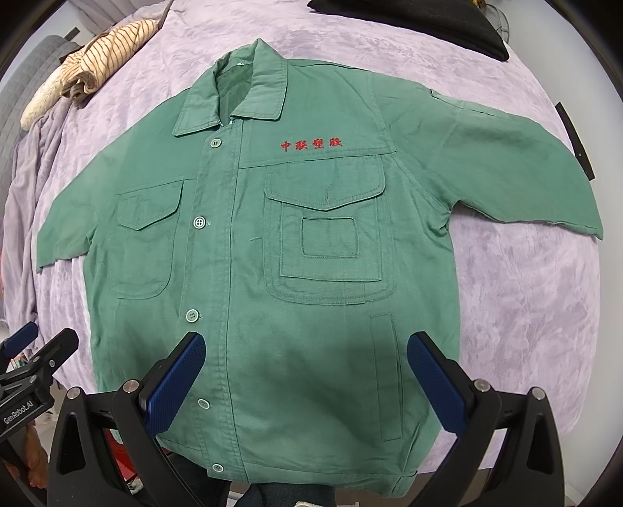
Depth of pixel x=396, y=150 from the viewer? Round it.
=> The depth is 9 inches.
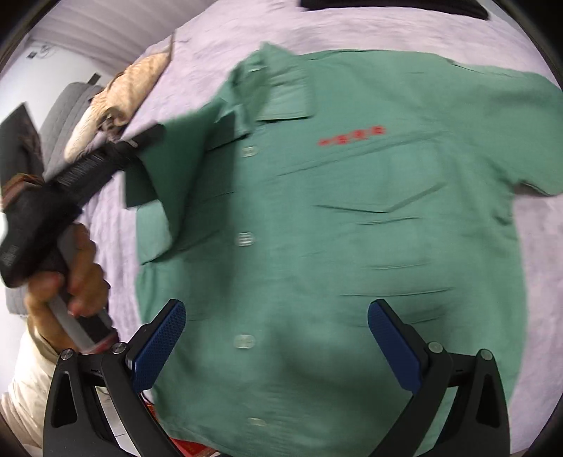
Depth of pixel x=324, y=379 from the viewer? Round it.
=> The depth is 6 inches.
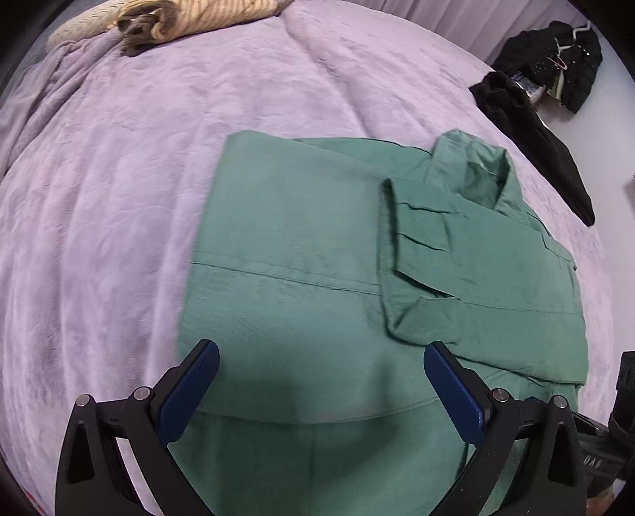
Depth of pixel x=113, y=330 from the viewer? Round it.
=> The depth is 5 inches.
